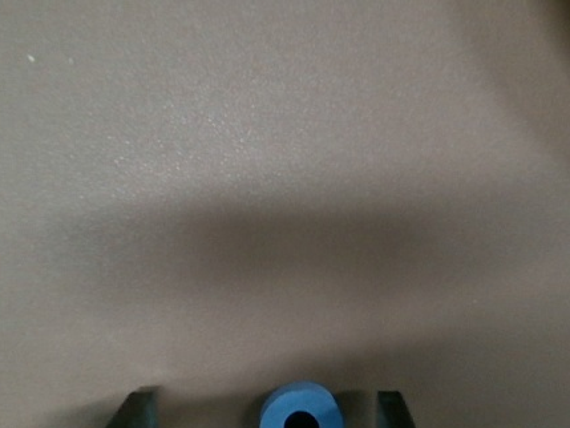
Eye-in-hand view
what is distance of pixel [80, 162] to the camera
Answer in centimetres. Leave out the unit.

15.3

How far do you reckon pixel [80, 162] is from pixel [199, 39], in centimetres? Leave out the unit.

5.1

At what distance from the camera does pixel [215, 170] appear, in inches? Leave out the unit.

6.1

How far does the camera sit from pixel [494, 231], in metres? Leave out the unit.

0.159

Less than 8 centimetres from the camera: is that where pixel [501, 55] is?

no

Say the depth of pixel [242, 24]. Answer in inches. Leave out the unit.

6.0

